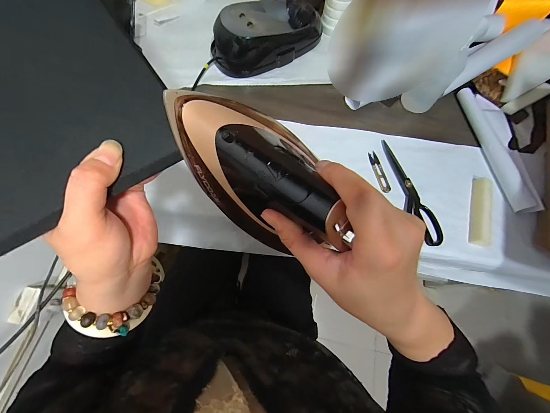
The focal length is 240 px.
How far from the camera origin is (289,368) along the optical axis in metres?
0.273

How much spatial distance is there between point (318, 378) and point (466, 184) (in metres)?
0.545

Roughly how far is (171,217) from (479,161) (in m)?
0.712

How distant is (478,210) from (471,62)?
0.404 metres

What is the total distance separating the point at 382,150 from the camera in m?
0.563

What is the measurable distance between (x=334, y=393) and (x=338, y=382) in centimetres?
1.5

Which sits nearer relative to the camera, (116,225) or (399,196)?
(116,225)

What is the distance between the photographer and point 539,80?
61.3 cm

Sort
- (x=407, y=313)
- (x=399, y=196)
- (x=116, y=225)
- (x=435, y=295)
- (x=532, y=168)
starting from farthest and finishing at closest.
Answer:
(x=435, y=295), (x=532, y=168), (x=399, y=196), (x=407, y=313), (x=116, y=225)

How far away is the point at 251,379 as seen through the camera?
25.0 centimetres

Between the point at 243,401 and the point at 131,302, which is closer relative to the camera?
the point at 243,401

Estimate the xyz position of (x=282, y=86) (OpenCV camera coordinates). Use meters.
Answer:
(0.019, -0.310, 0.632)

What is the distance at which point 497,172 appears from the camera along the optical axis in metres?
0.547

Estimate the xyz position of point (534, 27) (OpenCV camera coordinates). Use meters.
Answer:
(0.654, -0.451, 0.618)

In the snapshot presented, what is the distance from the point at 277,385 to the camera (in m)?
0.250

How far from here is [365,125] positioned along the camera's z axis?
59.2cm

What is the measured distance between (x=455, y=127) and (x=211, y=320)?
2.292 ft

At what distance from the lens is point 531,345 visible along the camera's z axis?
0.985 metres

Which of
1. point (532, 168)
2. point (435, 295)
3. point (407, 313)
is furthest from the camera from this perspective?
point (435, 295)

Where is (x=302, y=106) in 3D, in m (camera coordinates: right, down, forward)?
(0.070, -0.250, 0.614)

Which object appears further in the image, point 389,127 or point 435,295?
point 435,295

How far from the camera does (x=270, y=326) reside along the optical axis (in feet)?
1.228

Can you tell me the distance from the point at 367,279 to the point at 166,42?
0.785 meters
